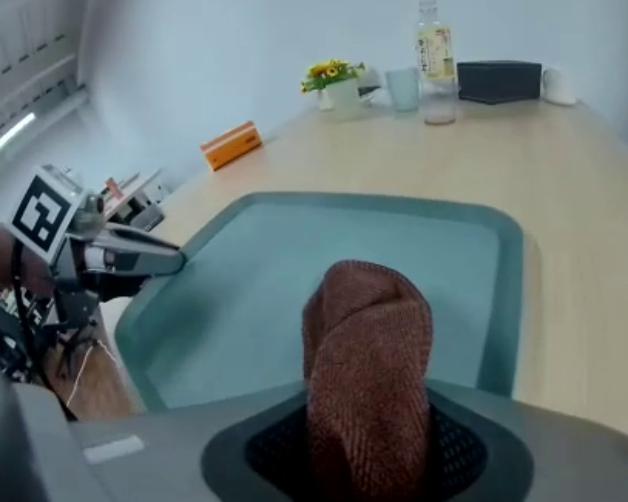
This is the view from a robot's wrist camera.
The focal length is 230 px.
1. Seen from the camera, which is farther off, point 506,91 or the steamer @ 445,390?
no steamer in view
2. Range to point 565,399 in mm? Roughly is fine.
56
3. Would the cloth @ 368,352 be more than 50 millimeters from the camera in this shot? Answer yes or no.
yes
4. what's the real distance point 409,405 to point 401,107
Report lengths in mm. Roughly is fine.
606
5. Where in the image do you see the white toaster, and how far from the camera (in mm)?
white toaster not found
